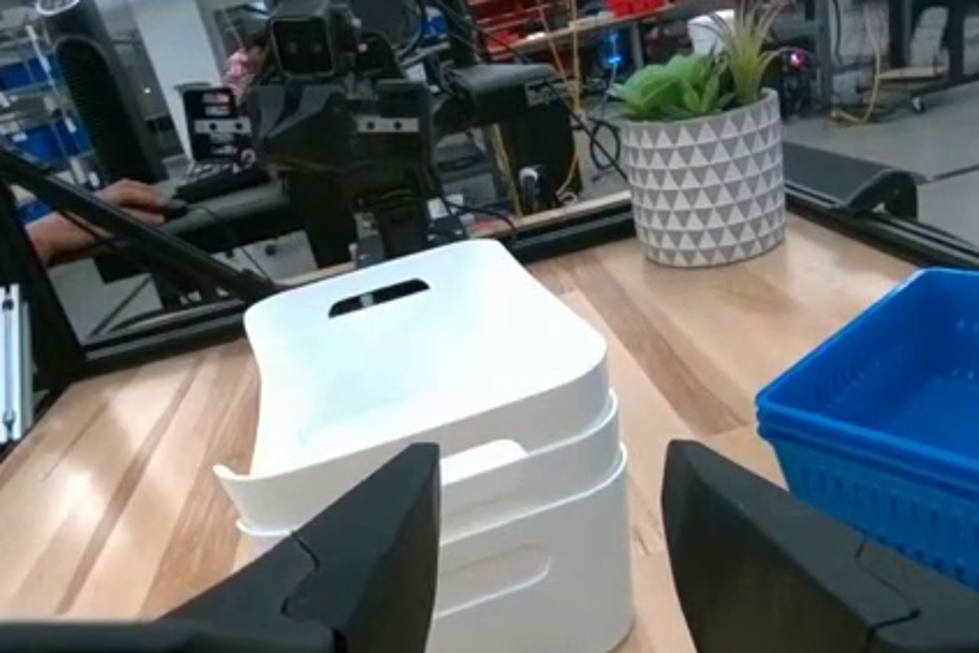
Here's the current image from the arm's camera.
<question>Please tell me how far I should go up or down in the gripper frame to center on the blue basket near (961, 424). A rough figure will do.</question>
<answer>Down 106 millimeters.</answer>
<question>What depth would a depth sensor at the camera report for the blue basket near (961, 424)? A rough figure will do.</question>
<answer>Approximately 358 millimeters.</answer>
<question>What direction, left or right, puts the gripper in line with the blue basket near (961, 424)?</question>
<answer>Right.</answer>
